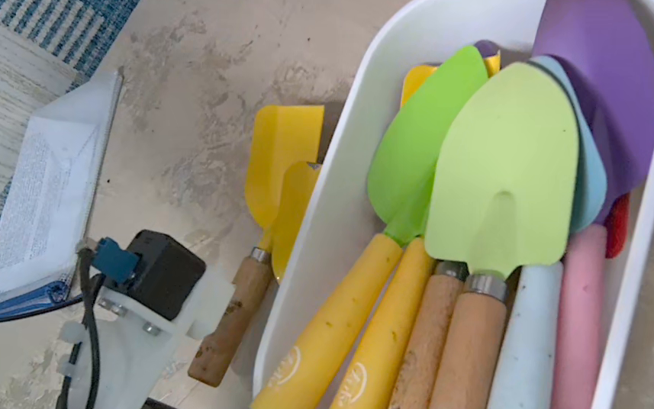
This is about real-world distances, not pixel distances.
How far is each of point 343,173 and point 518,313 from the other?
0.128 metres

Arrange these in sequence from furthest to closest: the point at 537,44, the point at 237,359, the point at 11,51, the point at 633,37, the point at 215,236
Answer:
the point at 11,51 > the point at 215,236 > the point at 237,359 > the point at 537,44 > the point at 633,37

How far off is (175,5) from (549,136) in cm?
48.2

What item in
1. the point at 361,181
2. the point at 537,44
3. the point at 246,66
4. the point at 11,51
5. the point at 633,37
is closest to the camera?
the point at 633,37

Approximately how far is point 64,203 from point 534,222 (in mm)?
504

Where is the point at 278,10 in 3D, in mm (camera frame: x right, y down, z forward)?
(-38, -159, 480)

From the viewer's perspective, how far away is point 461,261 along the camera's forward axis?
24.2 cm

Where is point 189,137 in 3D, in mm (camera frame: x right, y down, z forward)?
(-119, -54, 492)

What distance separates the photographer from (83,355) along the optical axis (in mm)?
248

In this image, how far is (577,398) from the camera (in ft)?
0.623

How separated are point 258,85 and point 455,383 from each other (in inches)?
12.65

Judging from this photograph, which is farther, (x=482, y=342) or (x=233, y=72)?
(x=233, y=72)

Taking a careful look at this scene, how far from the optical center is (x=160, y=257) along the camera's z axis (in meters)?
0.240

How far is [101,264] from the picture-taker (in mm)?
243

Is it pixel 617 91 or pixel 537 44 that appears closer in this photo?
pixel 617 91

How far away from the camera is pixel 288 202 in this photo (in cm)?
36.1

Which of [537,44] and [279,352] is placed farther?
[279,352]

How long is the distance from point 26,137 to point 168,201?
300mm

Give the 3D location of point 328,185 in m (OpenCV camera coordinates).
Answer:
(0.003, -0.009, 0.288)

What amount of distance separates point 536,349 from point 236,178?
0.954 feet

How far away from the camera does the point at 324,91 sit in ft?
1.334

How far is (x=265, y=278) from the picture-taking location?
354 mm

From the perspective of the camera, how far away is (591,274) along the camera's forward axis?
20.7 centimetres
